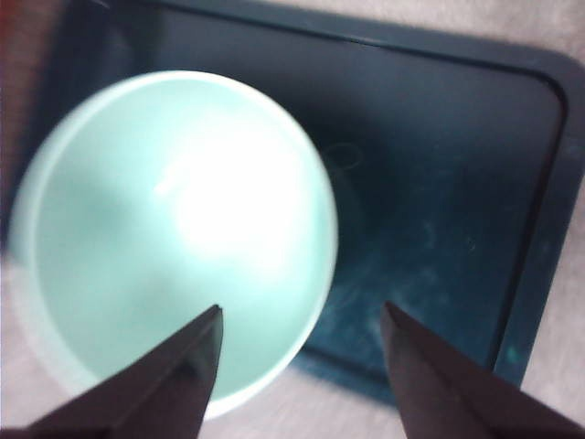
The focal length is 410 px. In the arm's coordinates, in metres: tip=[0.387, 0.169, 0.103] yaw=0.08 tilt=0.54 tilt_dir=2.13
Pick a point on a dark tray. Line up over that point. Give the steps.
Dark tray: at (448, 137)
Where the gripper would land: (314, 311)
Gap right in the image ≈ 0.048 m
Gap up in the image ≈ 0.072 m
Image right, in the arm's axes = (cos(yaw), sin(yaw)) = (cos(0.08), sin(0.08)) = (0.997, 0.080)
Image up, in the arm's axes = (-sin(yaw), cos(yaw)) = (-0.080, 0.997)
Move = gap right × image right + gap up × image up = 0.048 × (0.997, 0.080) + 0.072 × (-0.080, 0.997) = (0.042, 0.076) m
Goal = tip + move = (0.387, 0.169) + (0.042, 0.076) = (0.429, 0.245) m
Distance to move = √(0.042² + 0.076²) = 0.087 m
Lined up before the move (within 0.02 m)? 0.087 ≥ 0.02, so no
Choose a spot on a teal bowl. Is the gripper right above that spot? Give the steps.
Teal bowl: at (175, 198)
Where the gripper would land: (314, 311)
Gap right in the image ≈ -0.079 m
Gap up in the image ≈ 0.048 m
Image right, in the arm's axes = (cos(yaw), sin(yaw)) = (cos(0.08), sin(0.08)) = (0.997, 0.080)
Image up, in the arm's axes = (-sin(yaw), cos(yaw)) = (-0.080, 0.997)
Move = gap right × image right + gap up × image up = -0.079 × (0.997, 0.080) + 0.048 × (-0.080, 0.997) = (-0.083, 0.042) m
Goal = tip + move = (0.387, 0.169) + (-0.083, 0.042) = (0.304, 0.211) m
Distance to move = √((-0.083)² + 0.042²) = 0.093 m
Lined up (within 0.02 m)? 0.093 ≥ 0.02, so no
